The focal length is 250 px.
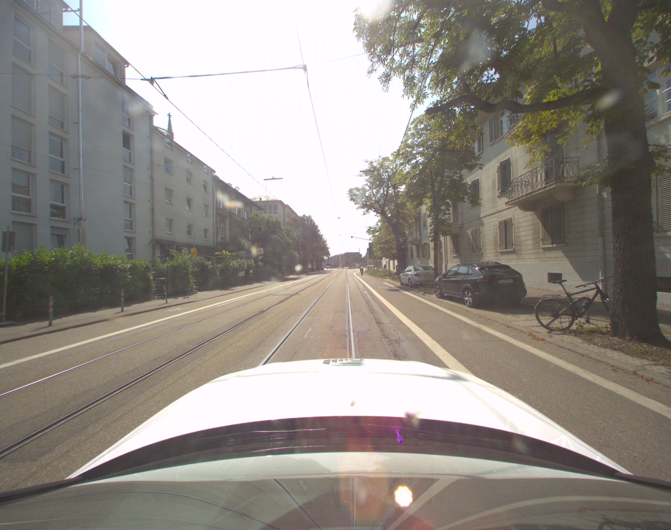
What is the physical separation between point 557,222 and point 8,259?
818 inches

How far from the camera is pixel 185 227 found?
86.5 feet

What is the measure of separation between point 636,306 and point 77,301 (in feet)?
54.2

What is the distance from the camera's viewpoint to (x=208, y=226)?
30624 millimetres

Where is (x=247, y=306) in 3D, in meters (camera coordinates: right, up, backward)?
(-3.69, -1.70, -9.98)

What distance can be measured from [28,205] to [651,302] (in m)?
24.2

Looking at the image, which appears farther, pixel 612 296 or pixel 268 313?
pixel 268 313

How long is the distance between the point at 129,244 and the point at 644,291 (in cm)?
2685

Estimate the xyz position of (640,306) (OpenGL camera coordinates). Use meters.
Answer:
(5.08, -0.72, -4.24)

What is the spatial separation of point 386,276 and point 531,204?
1801 cm

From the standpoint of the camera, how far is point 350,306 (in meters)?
9.63

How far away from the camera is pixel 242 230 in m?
40.8

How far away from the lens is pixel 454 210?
21438 mm

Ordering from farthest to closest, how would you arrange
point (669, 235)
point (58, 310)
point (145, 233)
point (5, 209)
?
point (145, 233)
point (5, 209)
point (58, 310)
point (669, 235)

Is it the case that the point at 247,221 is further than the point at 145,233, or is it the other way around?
the point at 247,221

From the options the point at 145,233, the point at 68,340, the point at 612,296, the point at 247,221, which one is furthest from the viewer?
the point at 247,221

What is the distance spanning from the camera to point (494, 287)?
26.2 ft

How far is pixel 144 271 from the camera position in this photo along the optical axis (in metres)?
13.7

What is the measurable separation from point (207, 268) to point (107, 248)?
251 inches

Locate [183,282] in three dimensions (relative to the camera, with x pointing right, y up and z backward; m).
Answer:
(-10.42, -1.23, -16.66)

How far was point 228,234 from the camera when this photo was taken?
36437 millimetres

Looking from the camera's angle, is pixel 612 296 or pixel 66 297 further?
pixel 66 297

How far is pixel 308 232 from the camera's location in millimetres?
65319
